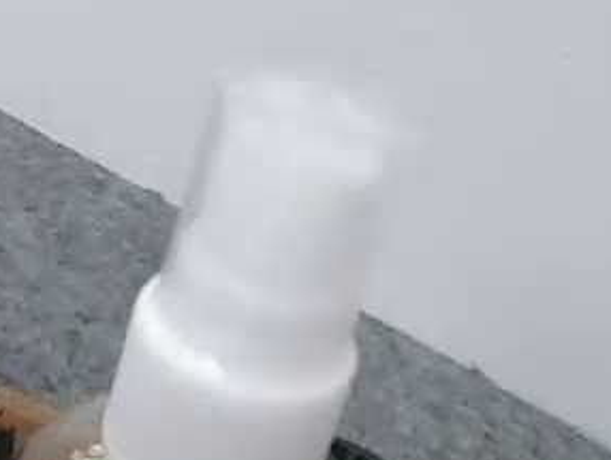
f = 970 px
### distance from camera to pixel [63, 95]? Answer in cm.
Close to 35.6 cm.

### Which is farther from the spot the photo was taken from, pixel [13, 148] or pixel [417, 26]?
It would be pixel [13, 148].

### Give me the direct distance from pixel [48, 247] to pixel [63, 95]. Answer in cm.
Around 6.4 cm, point to point.

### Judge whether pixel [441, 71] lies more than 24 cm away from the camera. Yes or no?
Yes.

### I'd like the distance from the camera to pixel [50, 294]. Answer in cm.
It's 31.2 cm away.

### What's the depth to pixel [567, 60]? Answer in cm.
It's about 29.8 cm away.

